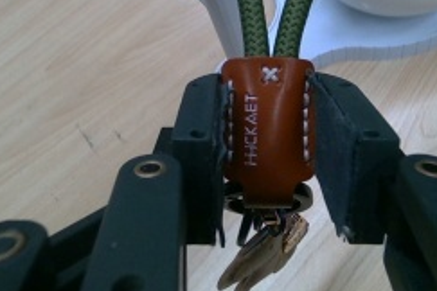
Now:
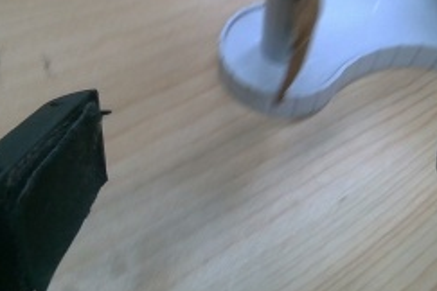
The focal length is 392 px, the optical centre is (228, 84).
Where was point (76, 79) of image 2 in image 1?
[139, 139]
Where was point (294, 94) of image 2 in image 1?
hidden
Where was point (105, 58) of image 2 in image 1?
[150, 120]
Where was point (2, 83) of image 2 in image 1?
[99, 155]
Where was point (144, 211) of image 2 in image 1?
hidden
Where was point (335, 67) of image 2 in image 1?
hidden
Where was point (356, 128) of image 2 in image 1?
hidden
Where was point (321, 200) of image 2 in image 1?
hidden
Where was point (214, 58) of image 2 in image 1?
hidden
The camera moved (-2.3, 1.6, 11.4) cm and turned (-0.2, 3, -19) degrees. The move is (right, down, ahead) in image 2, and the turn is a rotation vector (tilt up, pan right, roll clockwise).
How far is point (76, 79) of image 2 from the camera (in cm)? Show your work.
In image 1: (139, 139)
Lens distortion: small
With the camera's turn undone = (139, 139) rotated by (0.2, -3, 19) degrees = (104, 103)
Parallax in x = 104 − 76 = 28 px
Pixels from centre = 104 − 228 = -124 px
Depth = (focal length × move right − pixels from centre × move ahead) ÷ parallax = (392 × (-2.3) − (-124) × 11.4) ÷ 28 = (-901.6 − (-1413.6)) ÷ 28 = 512 ÷ 28 = 18.3 cm
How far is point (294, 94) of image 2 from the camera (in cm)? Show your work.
In image 1: hidden, so can't triangulate
Depth ≈ 16.0 cm
